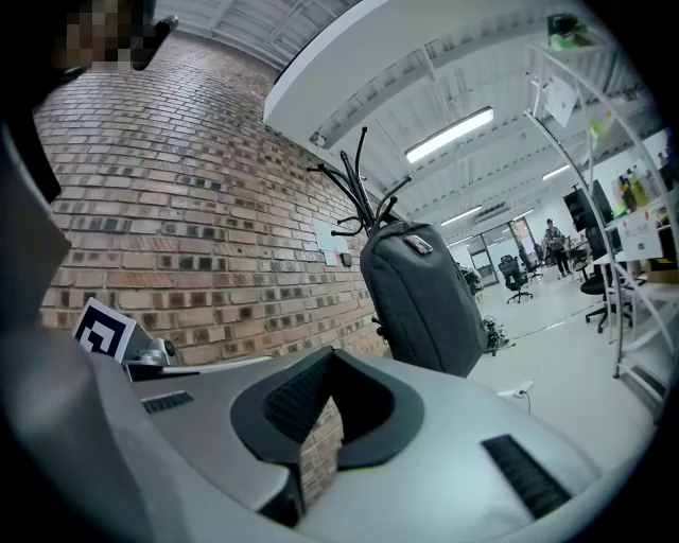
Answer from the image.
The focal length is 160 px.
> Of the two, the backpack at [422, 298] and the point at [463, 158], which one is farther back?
The point at [463, 158].
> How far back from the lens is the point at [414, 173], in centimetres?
219.8cm.
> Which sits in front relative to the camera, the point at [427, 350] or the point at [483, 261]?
The point at [427, 350].
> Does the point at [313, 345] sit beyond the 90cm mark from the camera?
No.
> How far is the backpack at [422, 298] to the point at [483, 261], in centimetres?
581.8cm.
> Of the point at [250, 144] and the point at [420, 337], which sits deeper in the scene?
The point at [250, 144].
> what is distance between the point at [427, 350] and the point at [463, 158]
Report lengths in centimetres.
294.6cm.
